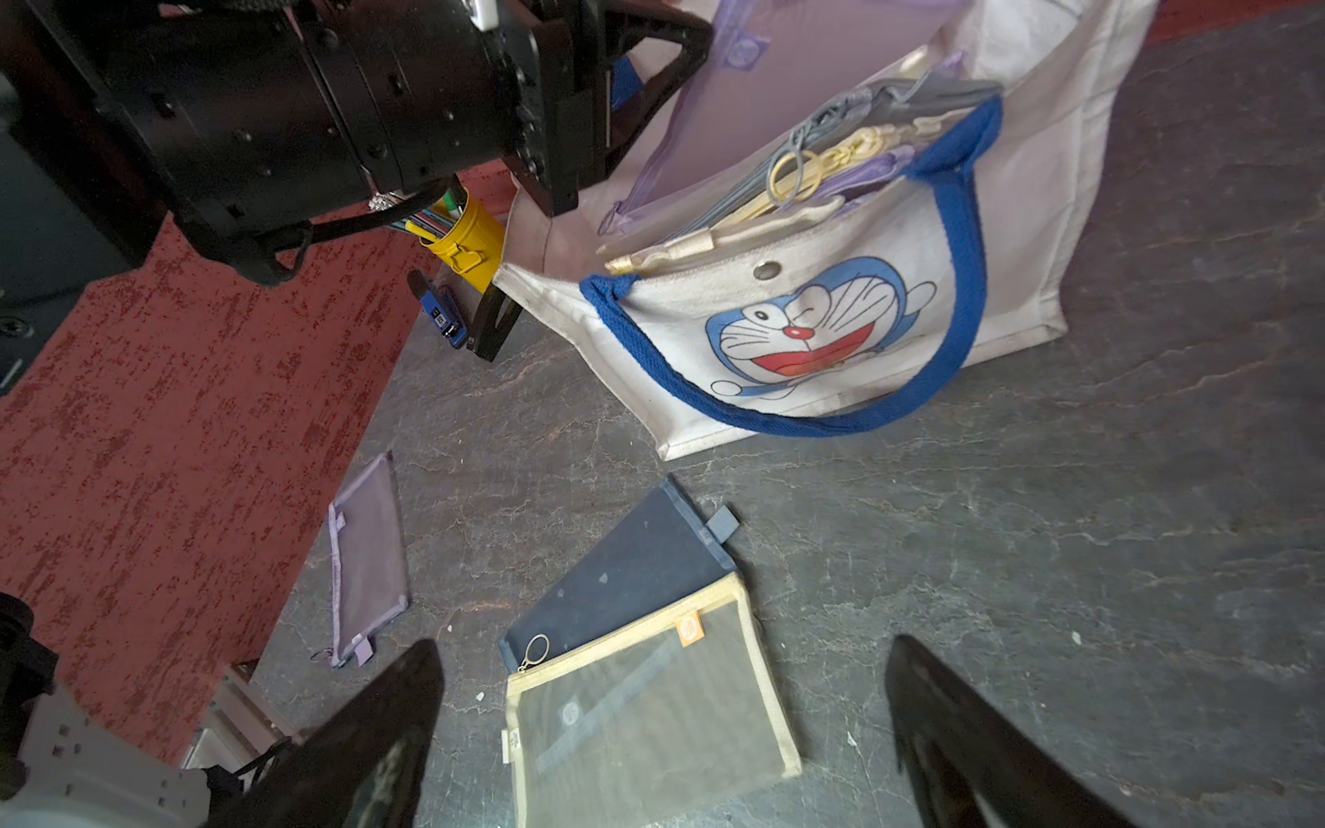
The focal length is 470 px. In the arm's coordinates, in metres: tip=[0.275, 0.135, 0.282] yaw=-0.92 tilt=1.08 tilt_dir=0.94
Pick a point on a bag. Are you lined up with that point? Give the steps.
Bag: pixel (931, 303)
Where the gripper would land, going straight down: (857, 695)
Error right in the image ≈ 0.095 m
Error up in the image ≈ 0.183 m
Image right, in the arm's axes = (cos(yaw), sin(yaw)) = (cos(-0.92), sin(-0.92)) = (0.606, -0.796)
Image up, in the arm's axes = (-sin(yaw), cos(yaw)) = (0.796, 0.606)
Move = error right * image right + error up * image up = 0.095 * (0.606, -0.796) + 0.183 * (0.796, 0.606) = (0.203, 0.035) m
Goal = tip + move = (0.275, 0.135) + (0.203, 0.035) = (0.478, 0.170) m
Length of the move = sqrt(0.203^2 + 0.035^2) = 0.206 m
Lined up (within 0.02 m)? 0.206 >= 0.02, so no
